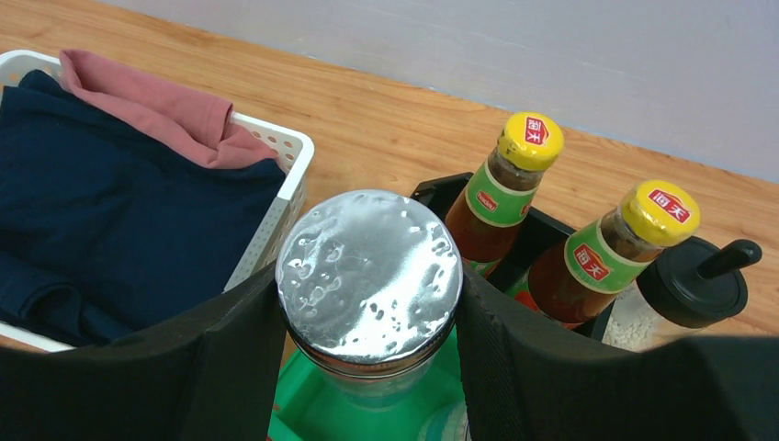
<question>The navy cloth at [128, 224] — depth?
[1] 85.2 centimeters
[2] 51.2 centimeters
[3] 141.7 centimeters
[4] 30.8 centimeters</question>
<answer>4</answer>
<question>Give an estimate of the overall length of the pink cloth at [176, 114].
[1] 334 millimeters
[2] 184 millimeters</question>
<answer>2</answer>
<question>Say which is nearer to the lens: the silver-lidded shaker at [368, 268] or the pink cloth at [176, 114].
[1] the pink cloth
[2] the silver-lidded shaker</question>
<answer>2</answer>
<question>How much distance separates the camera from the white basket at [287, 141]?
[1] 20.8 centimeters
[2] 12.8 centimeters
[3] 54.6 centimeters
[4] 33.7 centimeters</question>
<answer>4</answer>
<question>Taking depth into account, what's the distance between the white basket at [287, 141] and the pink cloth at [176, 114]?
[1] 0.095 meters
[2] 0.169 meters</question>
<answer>1</answer>
